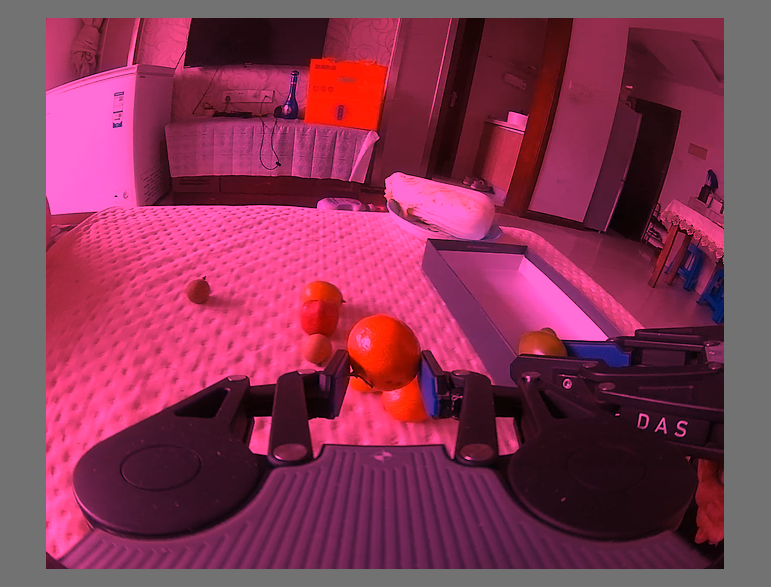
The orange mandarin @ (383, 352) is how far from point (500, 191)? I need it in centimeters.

331 cm.

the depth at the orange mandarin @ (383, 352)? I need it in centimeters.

14 cm.

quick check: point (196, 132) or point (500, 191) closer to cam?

Point (196, 132).

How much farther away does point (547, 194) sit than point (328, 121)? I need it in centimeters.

99 cm.

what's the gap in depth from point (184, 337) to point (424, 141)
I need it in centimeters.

182 cm.

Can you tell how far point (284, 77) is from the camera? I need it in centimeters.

164 cm.

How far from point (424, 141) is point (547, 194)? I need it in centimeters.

131 cm.

